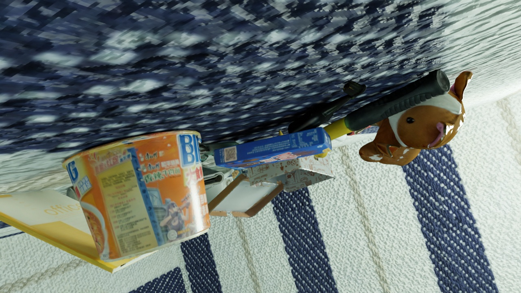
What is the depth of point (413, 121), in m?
0.540
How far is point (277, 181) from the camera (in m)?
0.799
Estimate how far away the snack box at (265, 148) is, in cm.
54.2
